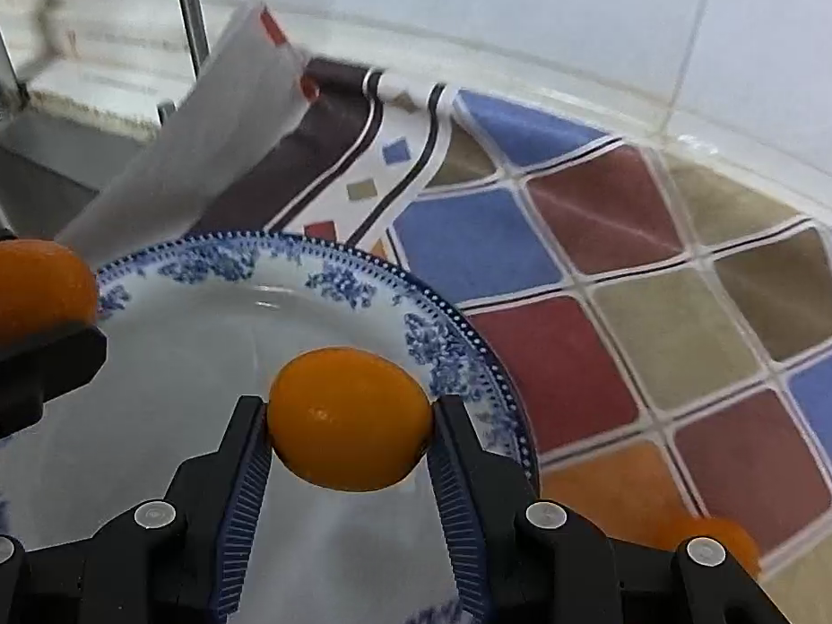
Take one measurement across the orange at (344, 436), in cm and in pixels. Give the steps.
Physical size ≈ 3.1 cm
Edges: (335, 488), (361, 351)
Size in pixels = sqrt((361 - 335)^2 + (488 - 351)^2) = 139 px
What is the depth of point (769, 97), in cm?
20.6
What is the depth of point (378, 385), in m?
0.114
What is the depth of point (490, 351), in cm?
20.4
